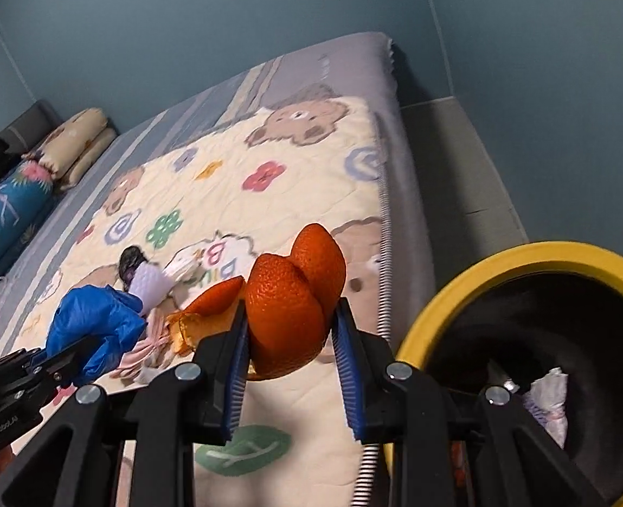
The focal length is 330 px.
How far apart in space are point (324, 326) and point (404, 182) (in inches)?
18.68

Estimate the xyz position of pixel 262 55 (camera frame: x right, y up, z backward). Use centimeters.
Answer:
(-24.4, 101.7, -149.0)

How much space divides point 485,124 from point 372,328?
3.538 ft

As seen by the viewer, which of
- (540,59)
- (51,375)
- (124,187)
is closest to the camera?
(51,375)

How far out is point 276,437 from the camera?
0.261 meters

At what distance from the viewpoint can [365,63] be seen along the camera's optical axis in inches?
37.02

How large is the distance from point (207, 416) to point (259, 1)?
174.3 cm

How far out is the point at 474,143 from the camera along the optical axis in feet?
3.977

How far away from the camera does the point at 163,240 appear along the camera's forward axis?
1.908 ft

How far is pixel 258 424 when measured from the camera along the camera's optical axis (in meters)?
0.277

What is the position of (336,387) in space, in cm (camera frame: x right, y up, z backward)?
(2.3, -11.9, -27.7)

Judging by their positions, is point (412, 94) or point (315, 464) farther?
point (412, 94)

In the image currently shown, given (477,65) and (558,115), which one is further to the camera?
(477,65)

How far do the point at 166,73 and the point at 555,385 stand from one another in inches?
82.60

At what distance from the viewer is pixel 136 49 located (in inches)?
57.86

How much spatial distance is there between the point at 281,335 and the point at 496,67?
0.965 m

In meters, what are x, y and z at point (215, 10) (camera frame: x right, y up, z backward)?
(-0.476, 1.219, -1.307)

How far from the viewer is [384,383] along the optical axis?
78 millimetres

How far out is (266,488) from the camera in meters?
0.226

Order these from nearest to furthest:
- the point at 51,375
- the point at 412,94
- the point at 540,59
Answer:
1. the point at 51,375
2. the point at 540,59
3. the point at 412,94

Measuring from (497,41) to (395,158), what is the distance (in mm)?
490

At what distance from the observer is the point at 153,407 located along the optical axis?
6.2cm

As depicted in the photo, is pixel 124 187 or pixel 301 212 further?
pixel 124 187
